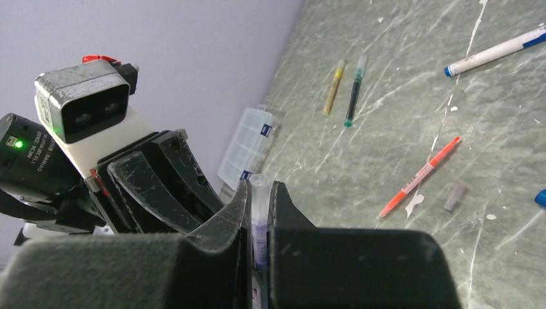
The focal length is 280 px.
i need the depth for point [331, 29]
Report lengths in inches. -> 25.4 inches
i need the depth for point [290, 17]
Report lengths in inches. -> 32.2 inches
i need the depth for point [187, 17]
Report lengths in inches. -> 26.3 inches
i need the depth for point [221, 35]
Report lengths in inches. -> 28.4 inches
i need the depth for point [467, 269]
Report lengths in inches. -> 11.4 inches
i need the depth for point [310, 143]
Report lengths in inches. -> 22.2 inches
Estimate depth: point [271, 176]. Report lengths in inches. -> 24.8 inches
Next, the distance between point [310, 143] and point [467, 269]. Report lengths in inches. -> 13.3 inches
